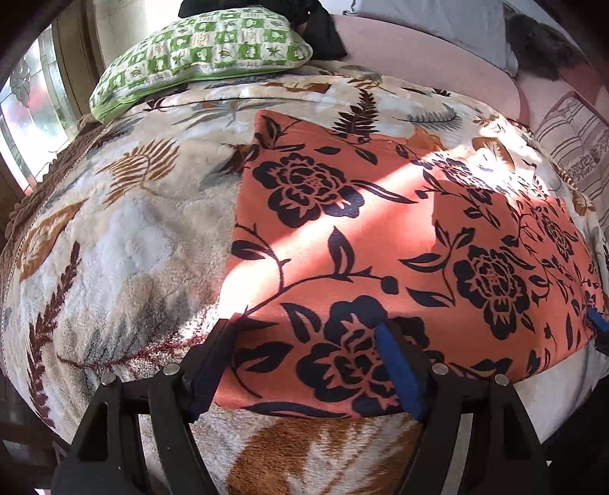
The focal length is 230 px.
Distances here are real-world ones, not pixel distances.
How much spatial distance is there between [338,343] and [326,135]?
7.51 inches

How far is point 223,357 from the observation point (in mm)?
90

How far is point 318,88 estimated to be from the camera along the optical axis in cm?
33.4

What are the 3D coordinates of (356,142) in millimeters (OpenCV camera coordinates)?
(53, -120, 209)

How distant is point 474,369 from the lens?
94mm

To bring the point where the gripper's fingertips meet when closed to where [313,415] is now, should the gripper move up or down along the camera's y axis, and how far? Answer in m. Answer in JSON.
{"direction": "down", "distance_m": 0.037}

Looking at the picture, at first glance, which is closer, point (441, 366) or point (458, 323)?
point (441, 366)

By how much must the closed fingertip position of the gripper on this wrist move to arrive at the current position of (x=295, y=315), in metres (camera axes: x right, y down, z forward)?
(-0.004, -0.008, -0.017)

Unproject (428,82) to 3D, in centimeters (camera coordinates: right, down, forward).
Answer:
(33.0, -47.4, 41.2)

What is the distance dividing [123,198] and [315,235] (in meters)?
0.187

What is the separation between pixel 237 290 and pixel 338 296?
53mm

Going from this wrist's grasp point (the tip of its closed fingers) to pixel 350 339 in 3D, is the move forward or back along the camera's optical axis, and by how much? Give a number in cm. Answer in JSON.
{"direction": "back", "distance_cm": 2.1}

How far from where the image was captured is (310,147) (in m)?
0.192

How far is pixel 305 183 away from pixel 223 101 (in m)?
0.305

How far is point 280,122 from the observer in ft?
0.649

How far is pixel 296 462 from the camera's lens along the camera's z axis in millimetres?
94

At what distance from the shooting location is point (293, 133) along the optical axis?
20.0 cm

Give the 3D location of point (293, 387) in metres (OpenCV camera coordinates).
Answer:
(-0.005, 0.057, 0.096)

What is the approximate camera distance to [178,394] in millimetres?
62

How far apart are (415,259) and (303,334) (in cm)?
8.3

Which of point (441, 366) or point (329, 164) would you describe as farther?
point (329, 164)

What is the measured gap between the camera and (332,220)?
0.147 meters

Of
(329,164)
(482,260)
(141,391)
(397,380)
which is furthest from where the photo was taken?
(329,164)

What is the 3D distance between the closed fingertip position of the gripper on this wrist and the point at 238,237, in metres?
0.062

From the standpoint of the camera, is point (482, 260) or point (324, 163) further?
point (324, 163)

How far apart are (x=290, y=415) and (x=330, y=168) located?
0.172 meters

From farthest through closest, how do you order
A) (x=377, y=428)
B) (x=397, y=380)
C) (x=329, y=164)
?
(x=329, y=164), (x=377, y=428), (x=397, y=380)
